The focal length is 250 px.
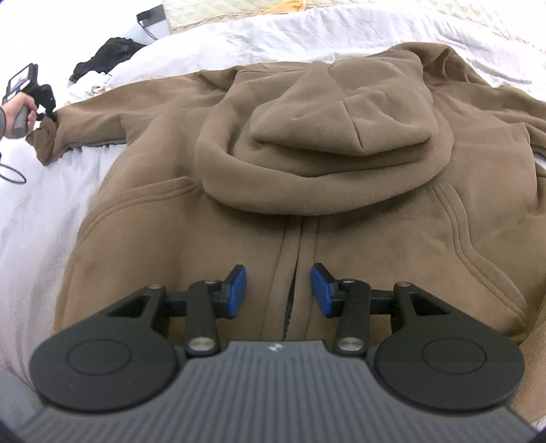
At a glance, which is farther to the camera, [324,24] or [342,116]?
[324,24]

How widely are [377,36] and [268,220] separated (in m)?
0.58

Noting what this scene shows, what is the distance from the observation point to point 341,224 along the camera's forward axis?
187 millimetres

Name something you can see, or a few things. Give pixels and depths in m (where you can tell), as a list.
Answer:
- white quilted bedcover [44, 218]
- outstretched sleeve [96, 112]: 0.424 m
- zip placket [293, 259]
- brown zip-front hooded sweatshirt [307, 211]

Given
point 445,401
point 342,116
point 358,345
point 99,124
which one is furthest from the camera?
point 99,124

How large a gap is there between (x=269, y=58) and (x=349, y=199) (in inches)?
20.23

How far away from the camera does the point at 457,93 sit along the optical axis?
30.9 cm

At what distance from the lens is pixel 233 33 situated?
587 mm

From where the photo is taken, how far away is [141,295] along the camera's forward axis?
0.08 meters

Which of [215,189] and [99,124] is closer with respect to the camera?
[215,189]

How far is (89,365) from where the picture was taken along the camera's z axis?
1.60 inches

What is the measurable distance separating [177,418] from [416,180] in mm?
193

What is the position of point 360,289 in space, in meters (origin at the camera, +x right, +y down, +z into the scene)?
(0.032, 0.029, 0.091)

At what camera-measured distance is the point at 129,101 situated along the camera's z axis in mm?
429

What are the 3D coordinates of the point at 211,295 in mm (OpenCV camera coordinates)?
(-26, 31, 93)

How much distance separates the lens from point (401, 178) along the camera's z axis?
0.17 m

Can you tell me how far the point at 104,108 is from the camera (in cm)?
43.1

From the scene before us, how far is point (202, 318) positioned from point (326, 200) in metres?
0.12
